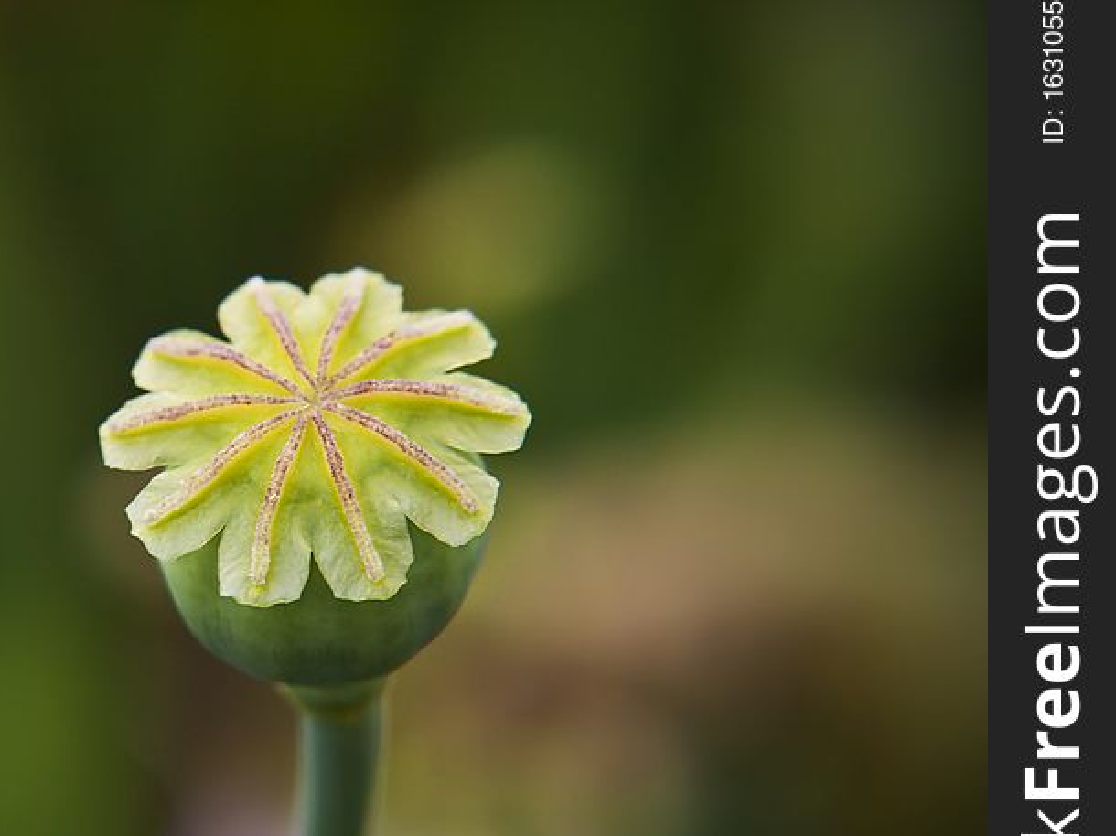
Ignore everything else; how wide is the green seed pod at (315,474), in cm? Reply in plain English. To fit around the green seed pod at (315,474), the fingers should spread 2.8 cm.
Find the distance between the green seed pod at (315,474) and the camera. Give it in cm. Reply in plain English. Relative to the camera, the green seed pod at (315,474) sits at a depth of 20.0 cm.
